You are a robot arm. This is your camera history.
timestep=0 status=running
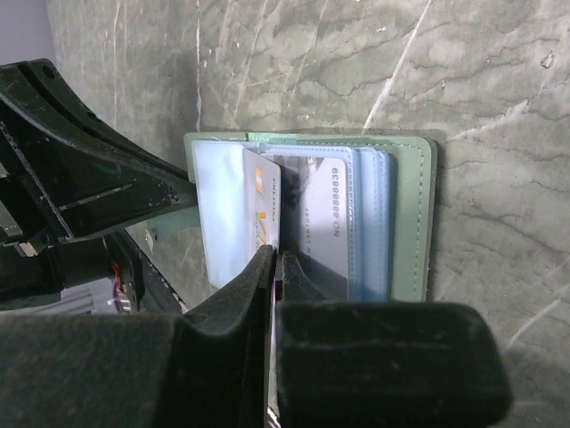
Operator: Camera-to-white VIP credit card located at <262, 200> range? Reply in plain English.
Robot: 16.6 cm from the camera.
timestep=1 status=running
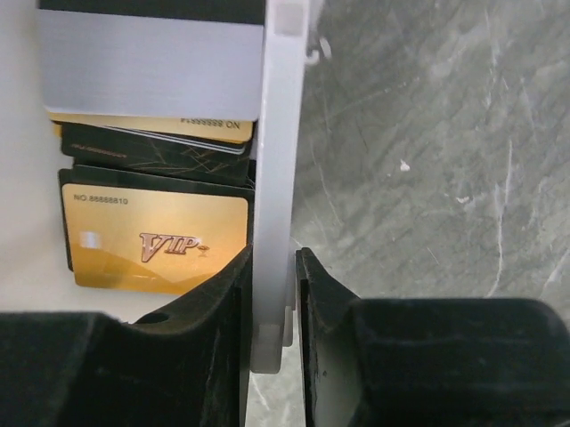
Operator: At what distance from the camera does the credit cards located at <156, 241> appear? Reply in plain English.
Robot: Estimated at 16.4 cm.
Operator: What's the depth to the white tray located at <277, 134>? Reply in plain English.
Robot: I'd estimate 11.3 cm.
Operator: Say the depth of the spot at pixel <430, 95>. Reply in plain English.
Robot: The depth is 16.4 cm.
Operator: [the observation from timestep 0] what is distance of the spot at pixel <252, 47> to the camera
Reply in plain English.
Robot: Roughly 16.4 cm from the viewpoint.
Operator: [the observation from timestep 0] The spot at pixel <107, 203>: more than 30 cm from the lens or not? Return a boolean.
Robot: False
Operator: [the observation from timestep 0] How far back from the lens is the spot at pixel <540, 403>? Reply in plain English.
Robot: Estimated at 9.6 cm.
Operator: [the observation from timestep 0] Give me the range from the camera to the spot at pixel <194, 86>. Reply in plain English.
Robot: Roughly 21.6 cm.
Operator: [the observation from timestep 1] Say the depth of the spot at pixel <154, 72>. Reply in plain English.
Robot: The spot at pixel <154, 72> sits about 14.0 cm away.
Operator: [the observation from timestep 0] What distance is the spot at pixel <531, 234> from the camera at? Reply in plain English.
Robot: Depth: 9.0 cm.
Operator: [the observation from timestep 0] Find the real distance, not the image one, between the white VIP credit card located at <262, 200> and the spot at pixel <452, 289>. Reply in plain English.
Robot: It comes to 9.0 cm.
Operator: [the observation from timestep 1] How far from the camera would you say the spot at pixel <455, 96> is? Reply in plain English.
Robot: About 16.4 cm from the camera.
